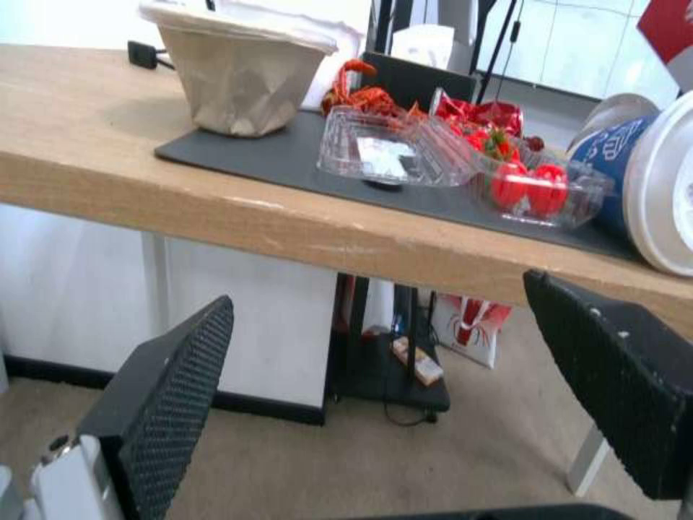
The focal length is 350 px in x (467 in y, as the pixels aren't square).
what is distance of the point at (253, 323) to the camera Estimated at 37.3 in.
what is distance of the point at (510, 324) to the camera Estimated at 68.0 in.
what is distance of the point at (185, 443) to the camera Estimated at 3.5 in.
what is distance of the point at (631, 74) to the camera Estimated at 91.4 in.
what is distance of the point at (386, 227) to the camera Estimated at 7.6 in.
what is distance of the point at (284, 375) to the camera Estimated at 39.6 in.
